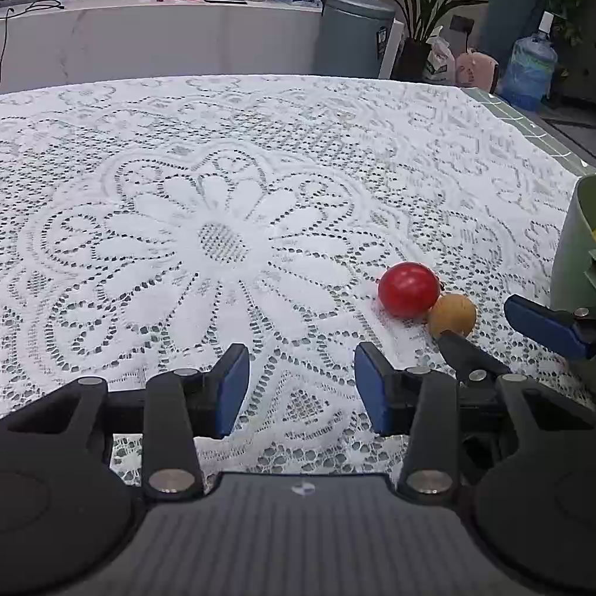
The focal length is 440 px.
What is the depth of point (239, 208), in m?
0.285
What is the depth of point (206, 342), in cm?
20.2
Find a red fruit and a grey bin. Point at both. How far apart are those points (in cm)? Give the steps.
Red fruit: at (409, 290), depth ~ 22.3 cm
Grey bin: at (353, 24), depth ~ 132.8 cm
Offset across the image ~ 78.0 cm
Depth offset = 132.8 - 22.3 = 110.5 cm
Straight-line distance = sqrt(offset across the image**2 + depth offset**2) = sqrt(78.0**2 + 110.5**2) = 135.3 cm
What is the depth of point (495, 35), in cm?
215.6
